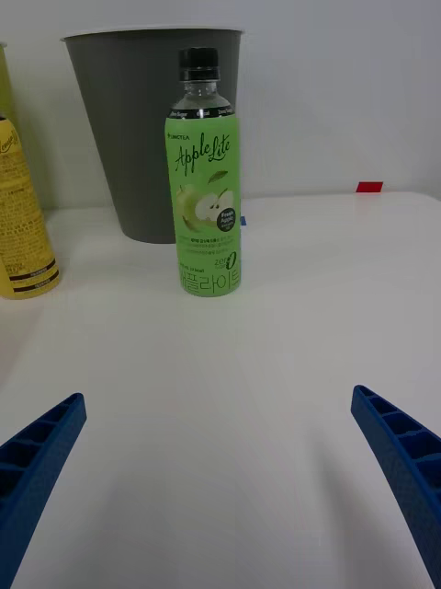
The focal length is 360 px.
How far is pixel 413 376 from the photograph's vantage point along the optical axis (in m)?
0.26

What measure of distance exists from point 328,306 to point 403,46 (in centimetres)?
44.4

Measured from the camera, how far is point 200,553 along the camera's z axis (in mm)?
169

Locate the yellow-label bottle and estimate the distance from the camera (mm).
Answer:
[20,221], 332 mm

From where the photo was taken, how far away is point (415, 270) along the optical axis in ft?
1.28

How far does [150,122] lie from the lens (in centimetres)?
38.3

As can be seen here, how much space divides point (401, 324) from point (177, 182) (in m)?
0.23

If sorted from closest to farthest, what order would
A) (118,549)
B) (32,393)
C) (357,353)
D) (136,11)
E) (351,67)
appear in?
(118,549)
(32,393)
(357,353)
(136,11)
(351,67)

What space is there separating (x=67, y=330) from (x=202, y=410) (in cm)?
15.5

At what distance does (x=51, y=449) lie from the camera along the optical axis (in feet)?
0.37

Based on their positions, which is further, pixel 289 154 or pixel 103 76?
pixel 289 154

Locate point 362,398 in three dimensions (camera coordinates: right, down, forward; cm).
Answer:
(5.4, 3.9, 13.6)

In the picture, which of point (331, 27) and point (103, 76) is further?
point (331, 27)

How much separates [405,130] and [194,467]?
24.20 inches

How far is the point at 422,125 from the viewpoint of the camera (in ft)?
1.90

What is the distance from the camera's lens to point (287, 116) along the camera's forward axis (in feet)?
1.84

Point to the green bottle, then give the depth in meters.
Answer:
(206, 184), 0.296 meters

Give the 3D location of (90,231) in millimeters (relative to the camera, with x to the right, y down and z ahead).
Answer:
(-187, -92, 521)

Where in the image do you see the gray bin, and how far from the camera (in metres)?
(130,139), 0.397 metres

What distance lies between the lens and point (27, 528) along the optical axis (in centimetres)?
9.5
